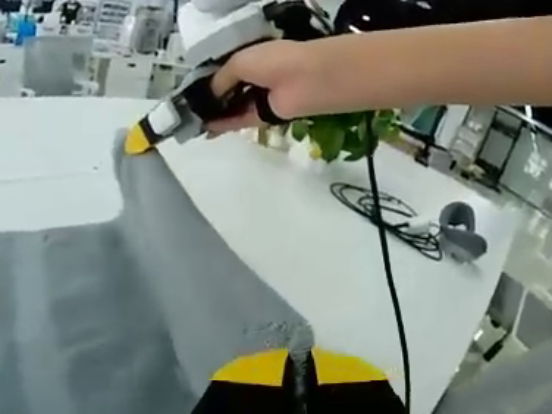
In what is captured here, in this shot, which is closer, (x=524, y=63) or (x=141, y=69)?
(x=524, y=63)

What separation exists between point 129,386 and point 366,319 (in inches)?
11.26

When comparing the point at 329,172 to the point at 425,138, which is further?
the point at 425,138

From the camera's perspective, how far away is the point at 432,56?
0.469 ft

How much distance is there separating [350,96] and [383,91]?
2.2 centimetres

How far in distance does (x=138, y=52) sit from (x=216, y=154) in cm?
305.5

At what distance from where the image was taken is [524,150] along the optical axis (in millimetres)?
4435

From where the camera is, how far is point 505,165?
4766 millimetres

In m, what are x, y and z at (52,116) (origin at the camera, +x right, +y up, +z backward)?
(-0.606, 0.237, -0.648)

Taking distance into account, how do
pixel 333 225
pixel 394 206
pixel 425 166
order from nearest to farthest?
pixel 333 225
pixel 394 206
pixel 425 166

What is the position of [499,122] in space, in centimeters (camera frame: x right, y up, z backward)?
(442.4, 173.5, -488.9)

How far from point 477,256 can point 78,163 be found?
831 mm

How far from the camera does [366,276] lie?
45.4 cm

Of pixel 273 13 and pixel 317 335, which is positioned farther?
pixel 317 335

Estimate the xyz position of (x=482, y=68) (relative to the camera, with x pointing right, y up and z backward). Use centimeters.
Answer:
(11.0, 7.7, -13.0)

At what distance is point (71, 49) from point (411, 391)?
2726mm

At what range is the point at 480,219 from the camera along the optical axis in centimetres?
100.5

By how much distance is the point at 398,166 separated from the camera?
130.2 cm

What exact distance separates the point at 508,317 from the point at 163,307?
1.268m

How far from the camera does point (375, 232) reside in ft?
1.988

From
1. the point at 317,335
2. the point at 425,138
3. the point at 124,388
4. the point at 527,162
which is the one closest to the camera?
the point at 124,388

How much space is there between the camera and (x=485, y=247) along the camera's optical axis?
0.553 m

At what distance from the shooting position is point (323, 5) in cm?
146.4
